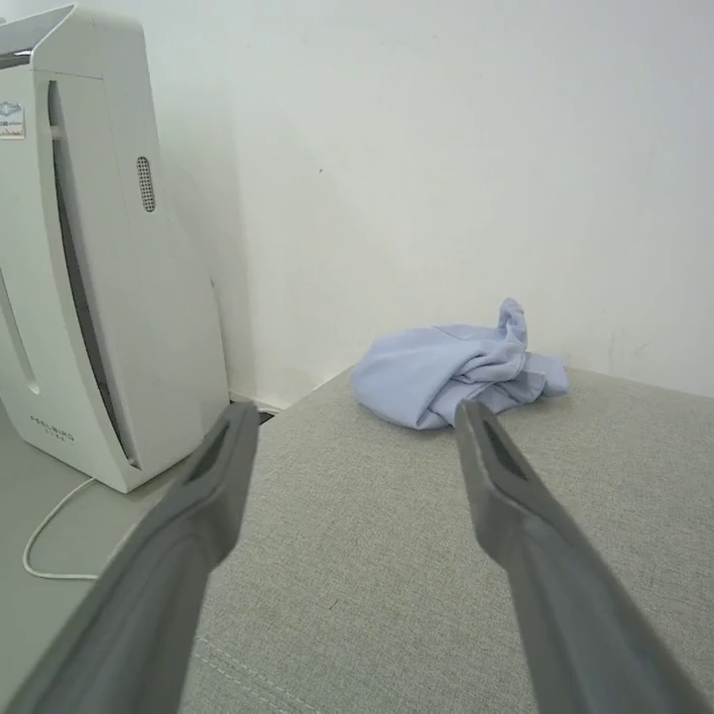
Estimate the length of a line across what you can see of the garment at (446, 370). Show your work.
True size ~ 16.1 cm
Opposite edges: (355, 395), (525, 349)
Size in the image = sqrt((525 - 355)**2 + (395 - 349)**2) = 176 px
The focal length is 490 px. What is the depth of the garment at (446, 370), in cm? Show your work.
Depth = focal length * true size / size in the image = 490 * 16.1 / 176 = 44.8 cm
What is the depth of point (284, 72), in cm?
84.5
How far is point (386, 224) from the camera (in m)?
0.844
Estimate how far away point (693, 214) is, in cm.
61.4
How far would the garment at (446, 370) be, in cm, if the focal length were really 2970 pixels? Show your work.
Depth = focal length * true size / size in the image = 2970 * 16.1 / 176 = 271.7 cm
